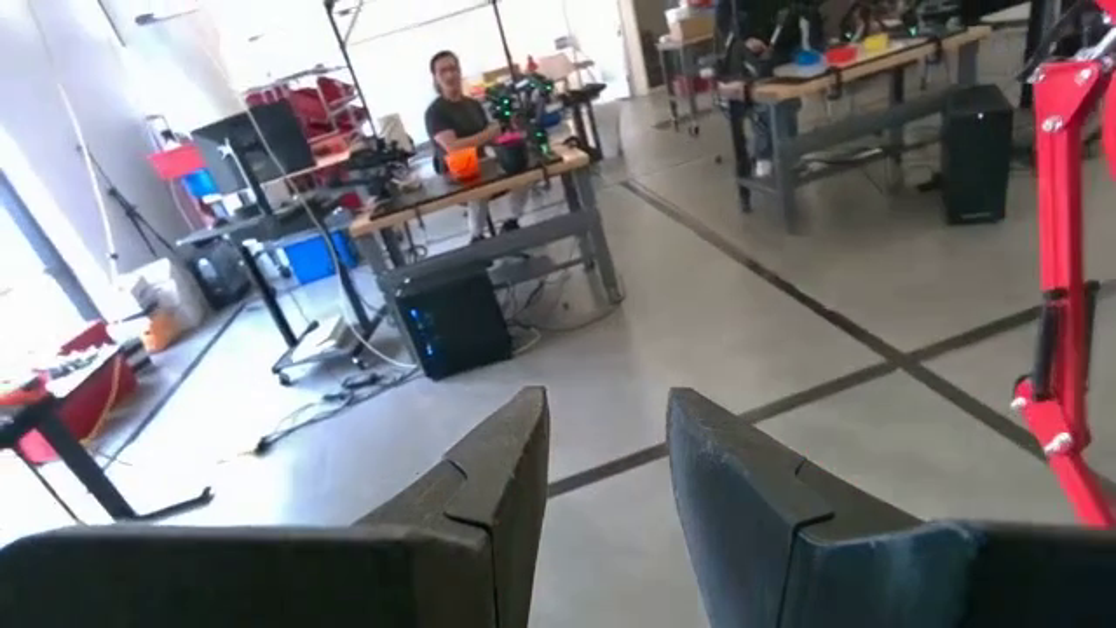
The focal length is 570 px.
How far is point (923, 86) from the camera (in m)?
3.392
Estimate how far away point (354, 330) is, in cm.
360.5
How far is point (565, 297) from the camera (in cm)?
356.3
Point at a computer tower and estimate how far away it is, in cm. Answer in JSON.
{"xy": [979, 107], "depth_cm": 285.0}
